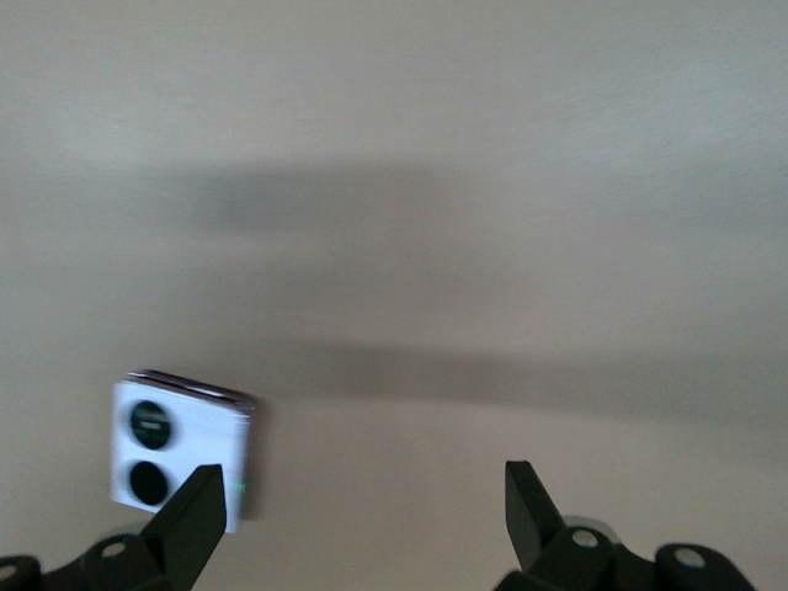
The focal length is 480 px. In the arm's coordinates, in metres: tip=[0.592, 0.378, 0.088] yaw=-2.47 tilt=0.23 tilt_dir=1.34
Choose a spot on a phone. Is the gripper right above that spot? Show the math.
Phone: pixel (182, 450)
Where the gripper would land: (404, 371)
Error right in the image ≈ -0.125 m
Error up in the image ≈ -0.051 m
Image right, in the arm's axes = (cos(yaw), sin(yaw)) = (cos(-2.47), sin(-2.47)) = (-0.783, -0.622)
Image up, in the arm's axes = (-sin(yaw), cos(yaw)) = (0.622, -0.783)
Move = error right * image right + error up * image up = -0.125 * (-0.783, -0.622) + (-0.051) * (0.622, -0.783) = (0.066, 0.118) m
Target = tip + move = (0.592, 0.378) + (0.066, 0.118) = (0.658, 0.496) m
Distance to move = sqrt(0.066^2 + 0.118^2) = 0.135 m
Lined up (within 0.02 m)? 0.135 >= 0.02, so no
